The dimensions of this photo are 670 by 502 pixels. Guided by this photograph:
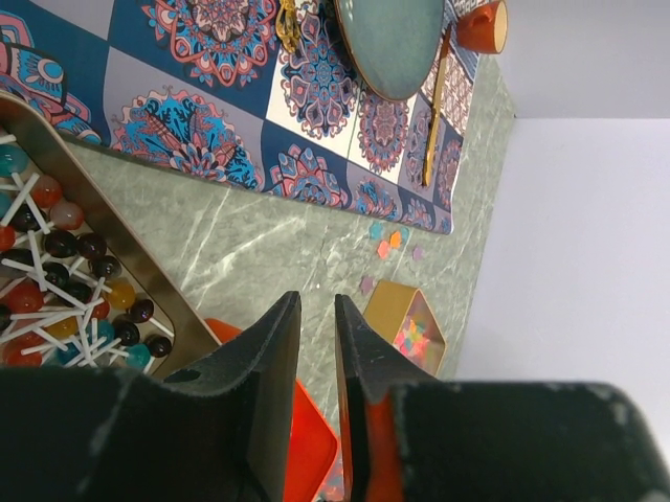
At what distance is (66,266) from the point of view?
0.21 metres

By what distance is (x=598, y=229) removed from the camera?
826 mm

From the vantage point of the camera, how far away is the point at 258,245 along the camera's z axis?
32.6 centimetres

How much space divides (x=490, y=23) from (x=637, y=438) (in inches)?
23.97

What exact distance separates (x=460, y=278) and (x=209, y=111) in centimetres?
63.2

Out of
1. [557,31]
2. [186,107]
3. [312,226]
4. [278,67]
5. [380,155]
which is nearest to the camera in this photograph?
[186,107]

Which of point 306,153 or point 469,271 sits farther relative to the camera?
point 469,271

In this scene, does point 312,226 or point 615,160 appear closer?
point 312,226

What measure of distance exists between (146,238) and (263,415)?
20.7 centimetres

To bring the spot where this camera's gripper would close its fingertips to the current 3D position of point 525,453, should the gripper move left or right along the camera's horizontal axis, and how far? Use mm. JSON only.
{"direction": "right", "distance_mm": 20}

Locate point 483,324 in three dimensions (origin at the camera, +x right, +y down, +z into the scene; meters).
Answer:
(0.337, 0.160, 0.922)

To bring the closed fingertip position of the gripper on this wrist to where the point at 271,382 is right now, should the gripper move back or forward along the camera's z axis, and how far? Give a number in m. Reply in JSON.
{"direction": "back", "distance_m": 0.069}

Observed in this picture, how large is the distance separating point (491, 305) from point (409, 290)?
20.12 inches

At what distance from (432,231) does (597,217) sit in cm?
45.8

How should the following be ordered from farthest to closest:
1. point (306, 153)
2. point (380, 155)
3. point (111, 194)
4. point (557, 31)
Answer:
point (557, 31) > point (380, 155) > point (306, 153) > point (111, 194)

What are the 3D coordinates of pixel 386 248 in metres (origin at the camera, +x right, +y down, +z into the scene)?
(0.065, -0.006, 0.504)

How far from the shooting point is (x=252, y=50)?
11.21 inches

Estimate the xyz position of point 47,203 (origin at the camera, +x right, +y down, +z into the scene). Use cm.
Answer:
(-13.4, -2.4, 19.0)

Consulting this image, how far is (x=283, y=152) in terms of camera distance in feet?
1.06

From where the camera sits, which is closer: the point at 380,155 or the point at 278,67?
the point at 278,67

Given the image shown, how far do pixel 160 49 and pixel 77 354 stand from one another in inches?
6.87

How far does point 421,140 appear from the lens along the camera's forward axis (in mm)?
531

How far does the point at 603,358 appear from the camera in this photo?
0.80 meters

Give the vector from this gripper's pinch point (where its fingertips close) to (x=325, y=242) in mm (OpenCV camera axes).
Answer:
(-2, -29, 251)

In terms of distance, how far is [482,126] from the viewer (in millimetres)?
727

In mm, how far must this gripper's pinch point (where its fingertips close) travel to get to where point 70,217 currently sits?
137

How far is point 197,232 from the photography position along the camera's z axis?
0.909 feet
